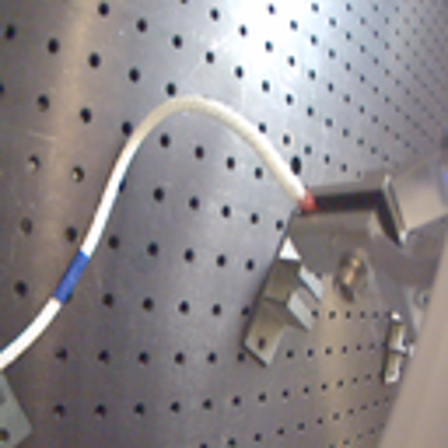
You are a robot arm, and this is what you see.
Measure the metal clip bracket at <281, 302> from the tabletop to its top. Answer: 0.028 meters
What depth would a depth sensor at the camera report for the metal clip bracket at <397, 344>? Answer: 0.365 meters
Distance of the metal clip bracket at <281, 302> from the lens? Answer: 0.242 meters
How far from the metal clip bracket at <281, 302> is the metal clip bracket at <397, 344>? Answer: 0.202 meters
